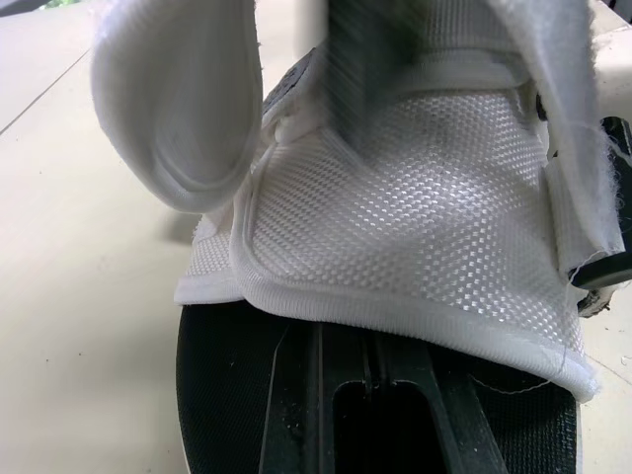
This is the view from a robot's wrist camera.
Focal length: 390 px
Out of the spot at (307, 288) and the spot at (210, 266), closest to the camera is the spot at (307, 288).
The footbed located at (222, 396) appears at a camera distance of 3.3 inches.
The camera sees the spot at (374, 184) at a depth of 2.8 inches.
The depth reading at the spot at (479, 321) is 2.5 inches.
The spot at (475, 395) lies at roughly 2.5 inches from the camera.
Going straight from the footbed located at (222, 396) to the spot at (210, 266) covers 1.1 inches.
